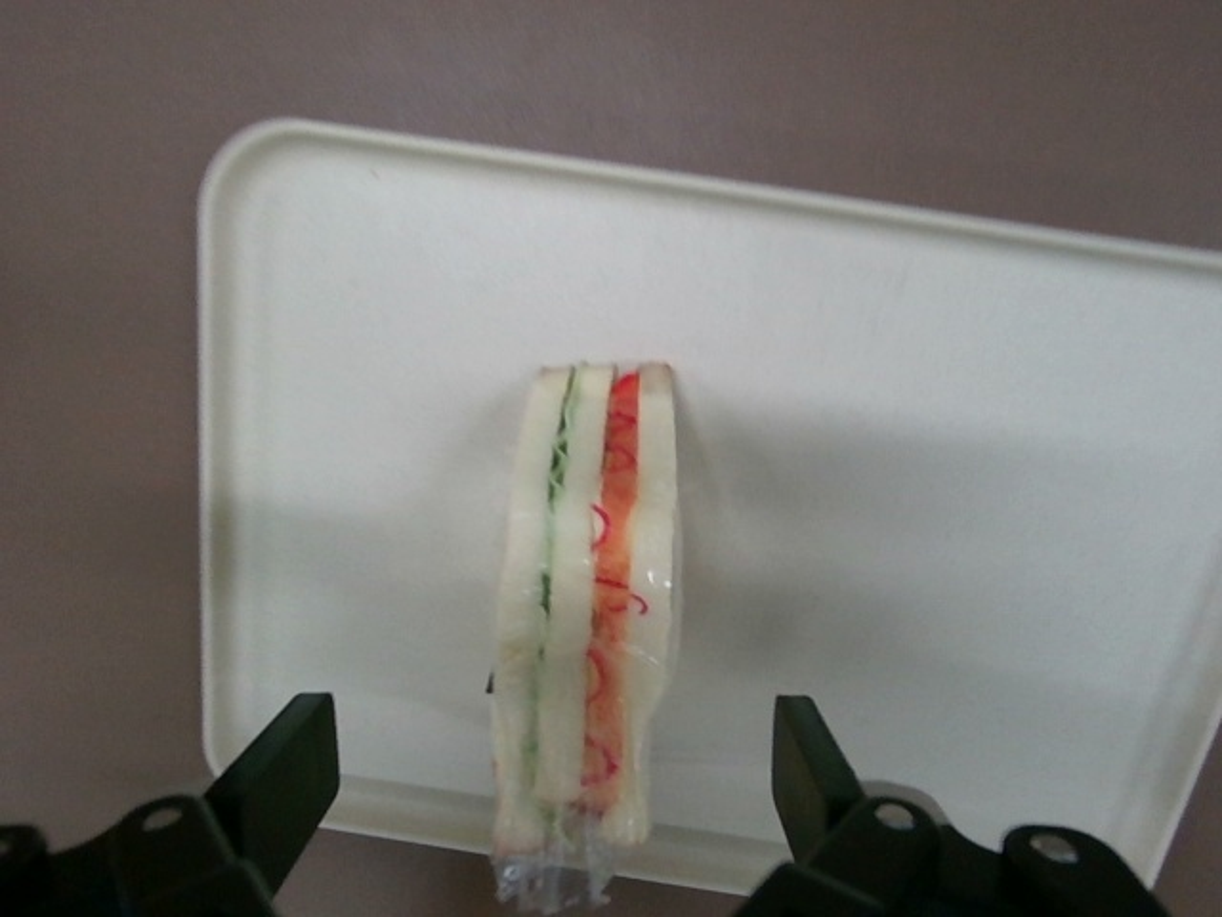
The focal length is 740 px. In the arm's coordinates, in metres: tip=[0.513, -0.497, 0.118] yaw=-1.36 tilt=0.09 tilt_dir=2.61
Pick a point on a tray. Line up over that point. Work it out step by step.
Tray: at (917, 478)
Spot straight below the gripper: (578, 630)
Gap right in the image ≈ 0.113 m
Gap up in the image ≈ 0.025 m
Image right, in the arm's axes = (cos(yaw), sin(yaw)) = (cos(-1.36), sin(-1.36)) = (0.209, -0.978)
Image up, in the arm's axes = (-sin(yaw), cos(yaw)) = (0.978, 0.209)
Move = gap right × image right + gap up × image up = 0.113 × (0.209, -0.978) + 0.025 × (0.978, 0.209) = (0.048, -0.105) m
New position = tip + move = (0.513, -0.497) + (0.048, -0.105) = (0.561, -0.602) m
Distance to move = √(0.048² + (-0.105)²) = 0.115 m
Lined up before moving (within 0.02 m)? 0.115 ≥ 0.02, so no
